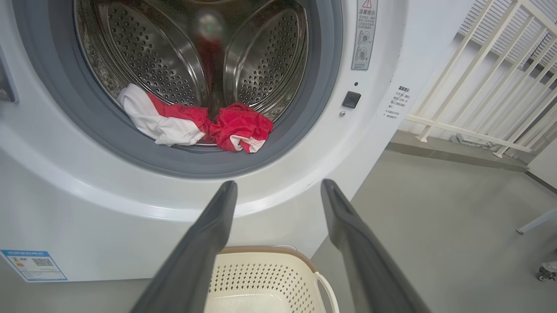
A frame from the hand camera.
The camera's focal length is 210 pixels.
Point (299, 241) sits 19.3 in from the camera.
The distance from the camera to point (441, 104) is 56.0 in.
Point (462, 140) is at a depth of 67.3 in.
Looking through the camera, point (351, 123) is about 13.1 in away.
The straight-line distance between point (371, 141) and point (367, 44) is 5.7 in.
